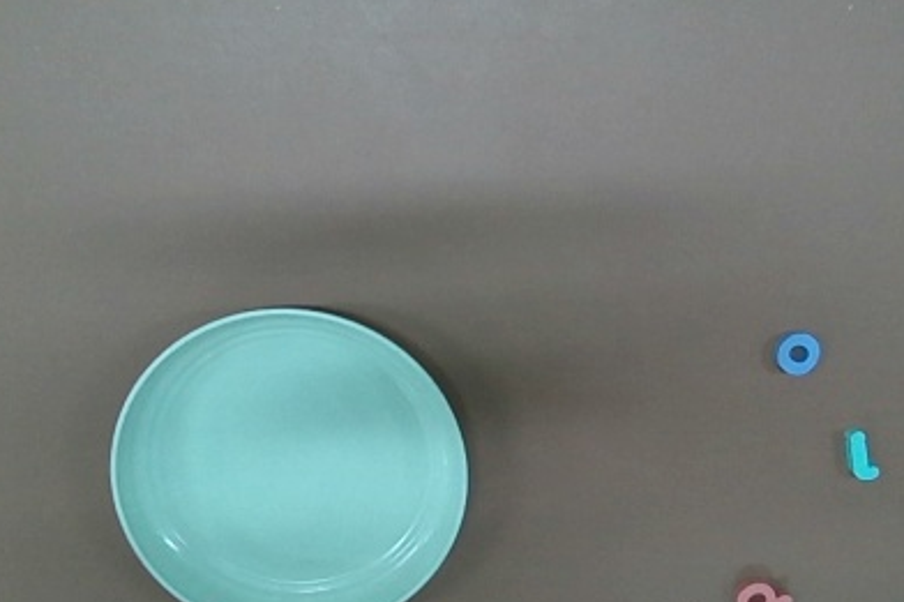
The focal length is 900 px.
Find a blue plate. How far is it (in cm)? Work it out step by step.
Position in the image: (291, 457)
Edge pixels: (111, 472), (466, 472)
Span in pixels = 466 - 111 = 355 px
Physical span ≈ 19.7 cm
Depth = focal length · physical span / span in pixels = 900 · 19.7 / 355 = 49.9 cm
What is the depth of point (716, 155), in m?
0.493
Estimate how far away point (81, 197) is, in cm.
48.6
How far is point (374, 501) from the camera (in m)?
0.519
